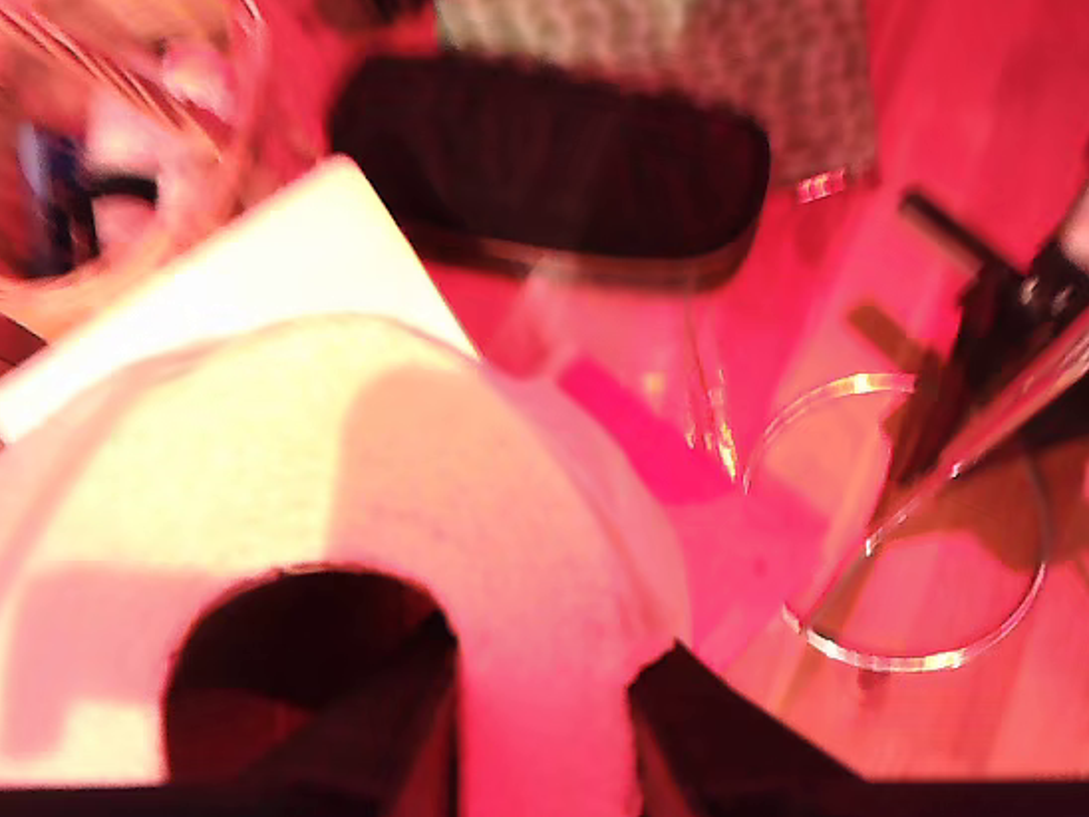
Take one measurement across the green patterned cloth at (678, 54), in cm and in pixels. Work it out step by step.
Physical size ≈ 19.2 cm
Endpoints: (501, 54), (867, 54)
Apparent size = 867 - 501 = 366 px
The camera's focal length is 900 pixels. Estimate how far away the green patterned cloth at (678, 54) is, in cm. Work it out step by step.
Distance from the camera = focal length × physical size / apparent size = 900 × 19.2 / 366 = 47.2 cm
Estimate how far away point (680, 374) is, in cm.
46.9
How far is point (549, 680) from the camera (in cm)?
10.0
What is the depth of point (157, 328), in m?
0.435
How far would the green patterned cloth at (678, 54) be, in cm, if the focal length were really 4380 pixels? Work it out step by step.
Distance from the camera = focal length × physical size / apparent size = 4380 × 19.2 / 366 = 229.8 cm
